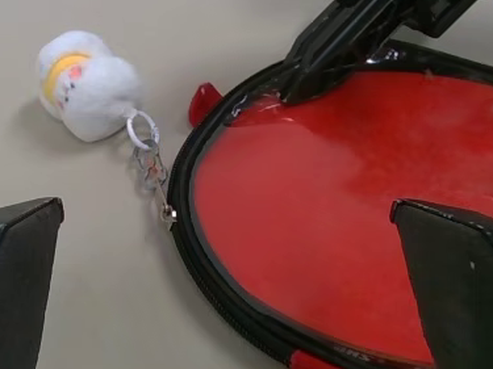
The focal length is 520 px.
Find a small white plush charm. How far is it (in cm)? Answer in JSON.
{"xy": [91, 89], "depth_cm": 26.1}
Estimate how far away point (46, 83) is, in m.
0.28
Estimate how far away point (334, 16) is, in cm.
24.8
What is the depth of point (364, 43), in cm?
24.3
